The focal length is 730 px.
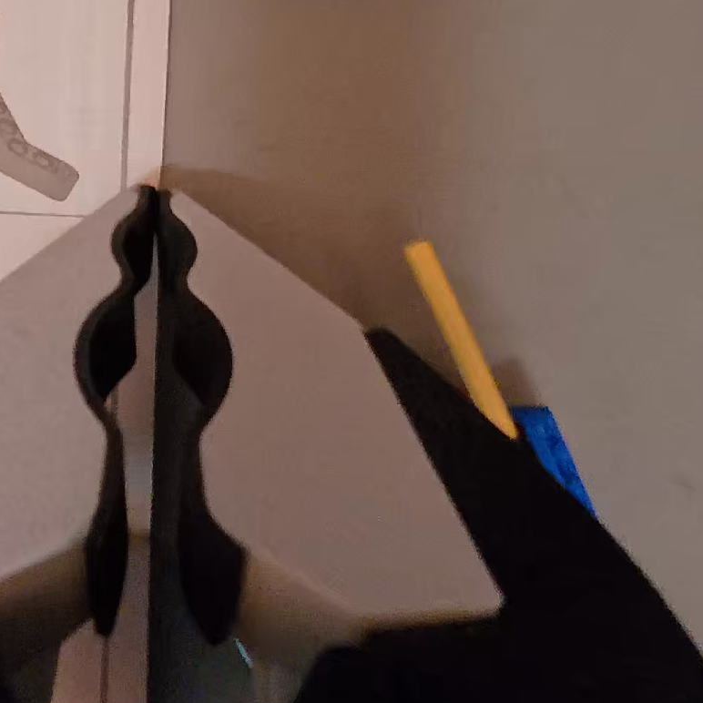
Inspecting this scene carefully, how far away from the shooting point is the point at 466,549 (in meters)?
0.078

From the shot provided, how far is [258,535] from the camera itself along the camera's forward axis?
0.073 metres

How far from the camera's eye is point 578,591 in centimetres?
7.7

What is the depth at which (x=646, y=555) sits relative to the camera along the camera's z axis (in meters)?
0.187

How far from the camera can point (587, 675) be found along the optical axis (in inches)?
2.76

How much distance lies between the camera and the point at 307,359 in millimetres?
95

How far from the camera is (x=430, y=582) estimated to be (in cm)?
7.4

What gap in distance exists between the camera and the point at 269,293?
10.5cm

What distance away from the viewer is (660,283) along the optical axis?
17.9 centimetres
